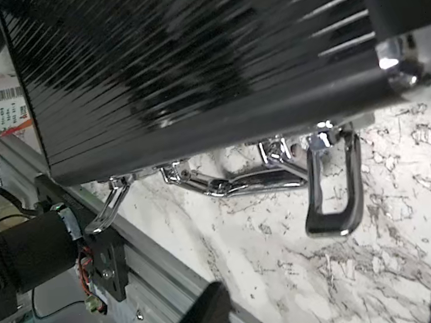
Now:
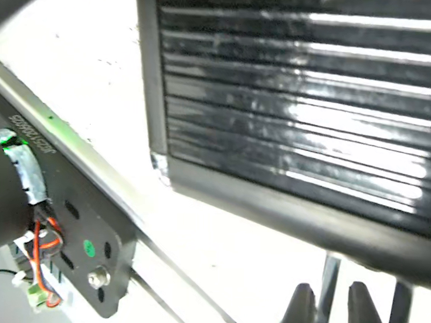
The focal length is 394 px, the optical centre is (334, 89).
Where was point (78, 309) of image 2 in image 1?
[113, 307]
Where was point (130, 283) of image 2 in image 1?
[128, 275]
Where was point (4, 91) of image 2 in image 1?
[58, 184]
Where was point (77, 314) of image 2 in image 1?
[116, 314]
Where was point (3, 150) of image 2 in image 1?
[57, 213]
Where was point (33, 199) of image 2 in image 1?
[74, 237]
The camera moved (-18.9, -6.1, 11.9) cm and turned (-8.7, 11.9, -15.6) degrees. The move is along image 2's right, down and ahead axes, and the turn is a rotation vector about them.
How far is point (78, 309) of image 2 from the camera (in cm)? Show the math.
Match in image 1: (113, 307)
Lens distortion: small, but non-square pixels can throw off triangulation
Estimated depth ≈ 26.5 cm
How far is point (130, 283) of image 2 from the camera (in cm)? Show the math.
Match in image 1: (128, 275)
Lens distortion: small, but non-square pixels can throw off triangulation
Estimated depth ≈ 23.3 cm
